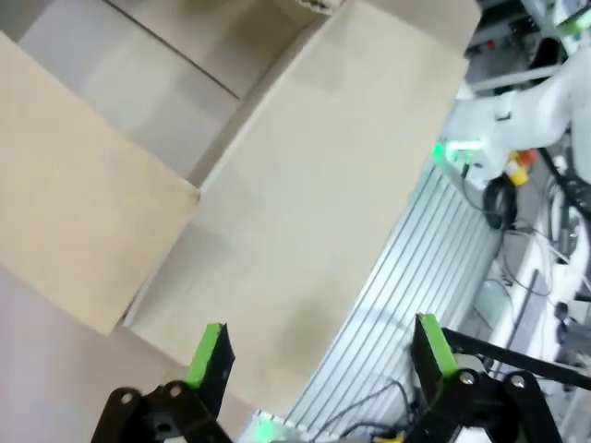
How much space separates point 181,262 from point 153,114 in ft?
0.53

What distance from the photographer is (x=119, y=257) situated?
19.1 cm

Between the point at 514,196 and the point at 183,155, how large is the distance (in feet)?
2.89

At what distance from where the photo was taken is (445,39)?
49.2 centimetres

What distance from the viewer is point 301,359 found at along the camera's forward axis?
10.62 inches

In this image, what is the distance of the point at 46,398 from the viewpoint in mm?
256

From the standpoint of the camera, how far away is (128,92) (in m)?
0.28

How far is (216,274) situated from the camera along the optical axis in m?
0.24

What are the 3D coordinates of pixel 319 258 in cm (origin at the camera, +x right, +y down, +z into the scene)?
(1.4, 1.6, 26.3)

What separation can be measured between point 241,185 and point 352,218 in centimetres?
9.2

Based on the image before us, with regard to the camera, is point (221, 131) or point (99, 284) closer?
point (99, 284)

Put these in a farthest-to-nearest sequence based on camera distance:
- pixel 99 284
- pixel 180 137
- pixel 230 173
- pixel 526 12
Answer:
1. pixel 526 12
2. pixel 180 137
3. pixel 230 173
4. pixel 99 284

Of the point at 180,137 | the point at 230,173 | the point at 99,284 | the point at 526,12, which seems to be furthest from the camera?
the point at 526,12

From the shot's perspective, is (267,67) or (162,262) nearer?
(162,262)

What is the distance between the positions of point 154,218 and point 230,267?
0.07 metres

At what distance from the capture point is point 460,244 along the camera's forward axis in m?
0.76

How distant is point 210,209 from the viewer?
0.776ft

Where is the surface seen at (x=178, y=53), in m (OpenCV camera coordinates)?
(-0.127, -0.191, 0.292)

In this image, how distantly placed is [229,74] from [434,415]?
345mm

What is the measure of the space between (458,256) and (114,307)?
2.487 feet

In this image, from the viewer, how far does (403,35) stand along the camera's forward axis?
27.7 centimetres

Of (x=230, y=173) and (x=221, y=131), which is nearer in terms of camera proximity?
(x=230, y=173)

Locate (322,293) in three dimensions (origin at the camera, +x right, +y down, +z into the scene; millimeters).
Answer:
(17, 45, 266)
